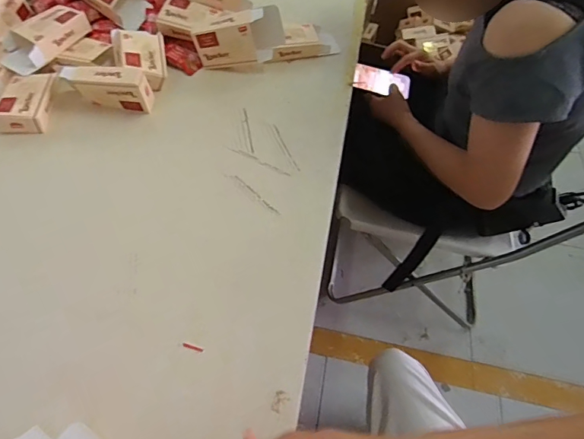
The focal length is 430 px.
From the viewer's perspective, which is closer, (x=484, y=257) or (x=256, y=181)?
(x=256, y=181)

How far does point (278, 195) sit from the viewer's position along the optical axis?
589 millimetres

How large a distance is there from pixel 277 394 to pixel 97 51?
609 millimetres

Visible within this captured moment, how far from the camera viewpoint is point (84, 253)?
20.78 inches

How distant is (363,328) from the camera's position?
1.237 metres

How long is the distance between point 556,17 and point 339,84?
0.995 ft

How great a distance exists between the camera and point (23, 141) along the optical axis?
2.011 ft

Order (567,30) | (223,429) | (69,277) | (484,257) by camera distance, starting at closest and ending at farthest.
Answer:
(223,429) → (69,277) → (567,30) → (484,257)

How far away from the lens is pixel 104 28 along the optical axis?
77.6 cm

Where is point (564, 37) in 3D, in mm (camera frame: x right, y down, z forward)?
(352, -236, 569)

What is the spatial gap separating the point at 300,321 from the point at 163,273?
172 mm

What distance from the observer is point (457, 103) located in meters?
0.763

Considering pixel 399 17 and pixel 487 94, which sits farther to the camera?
pixel 399 17

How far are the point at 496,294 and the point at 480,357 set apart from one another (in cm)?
29.5

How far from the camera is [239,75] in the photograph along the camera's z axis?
28.55 inches

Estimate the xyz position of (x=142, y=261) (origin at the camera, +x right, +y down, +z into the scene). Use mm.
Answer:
(-185, 51, 516)

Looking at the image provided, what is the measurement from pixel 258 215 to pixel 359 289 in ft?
2.726

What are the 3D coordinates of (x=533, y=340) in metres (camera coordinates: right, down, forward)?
(0.748, 0.374, 1.408)

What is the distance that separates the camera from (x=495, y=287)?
143.9cm

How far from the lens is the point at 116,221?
54.8cm

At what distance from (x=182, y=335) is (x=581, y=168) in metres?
1.550

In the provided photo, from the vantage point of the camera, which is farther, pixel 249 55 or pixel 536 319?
pixel 536 319

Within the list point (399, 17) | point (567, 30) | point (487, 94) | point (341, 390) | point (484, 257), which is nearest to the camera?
point (567, 30)
